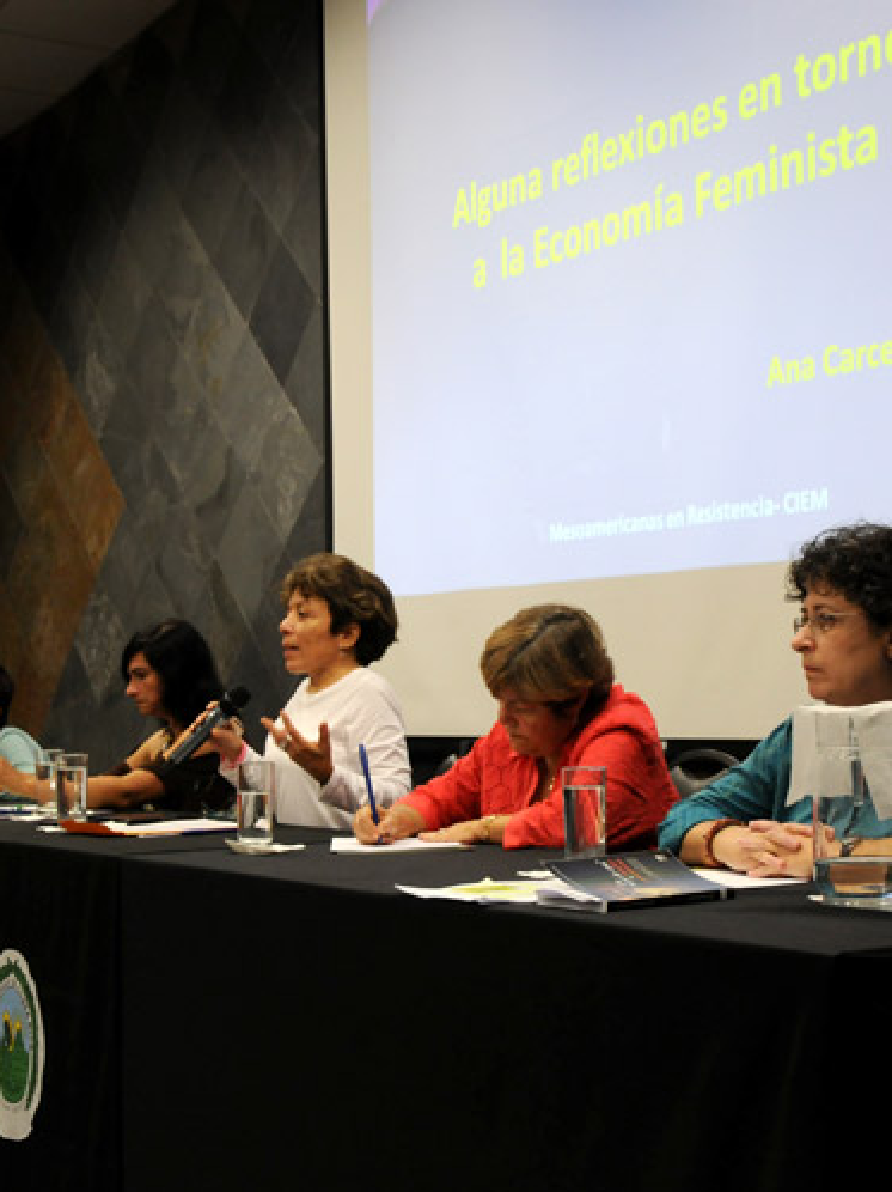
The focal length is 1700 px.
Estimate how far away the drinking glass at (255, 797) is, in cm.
245.9
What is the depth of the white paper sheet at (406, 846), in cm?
252.3
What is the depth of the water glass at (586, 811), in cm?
206.6
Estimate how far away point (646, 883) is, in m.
1.78
